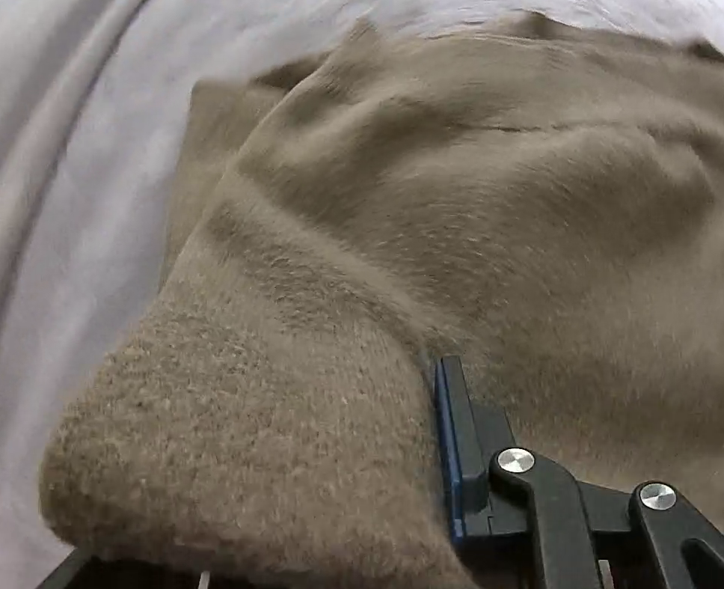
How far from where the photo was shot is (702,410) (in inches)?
4.71

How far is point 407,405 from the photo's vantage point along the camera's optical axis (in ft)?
0.350

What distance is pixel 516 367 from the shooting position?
0.131 meters

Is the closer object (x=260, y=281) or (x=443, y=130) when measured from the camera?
(x=260, y=281)

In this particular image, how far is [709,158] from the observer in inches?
6.24

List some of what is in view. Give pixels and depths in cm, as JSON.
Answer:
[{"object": "beige knit sweater", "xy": [589, 220], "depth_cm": 14.2}]

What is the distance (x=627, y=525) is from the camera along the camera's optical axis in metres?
0.066

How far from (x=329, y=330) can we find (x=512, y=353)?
0.181 ft

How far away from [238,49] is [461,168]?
0.162 metres

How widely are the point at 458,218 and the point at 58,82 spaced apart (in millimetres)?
254

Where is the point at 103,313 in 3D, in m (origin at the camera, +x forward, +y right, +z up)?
(0.167, -0.105, -0.010)

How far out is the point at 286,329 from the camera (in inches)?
4.55

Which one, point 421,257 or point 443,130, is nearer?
point 421,257

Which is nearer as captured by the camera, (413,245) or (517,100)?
(413,245)

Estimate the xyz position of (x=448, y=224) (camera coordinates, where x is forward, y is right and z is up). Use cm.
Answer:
(14.6, 2.8, 2.2)

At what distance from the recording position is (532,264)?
0.139 metres

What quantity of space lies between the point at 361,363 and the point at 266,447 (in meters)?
0.037

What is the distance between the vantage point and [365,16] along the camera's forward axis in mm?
233
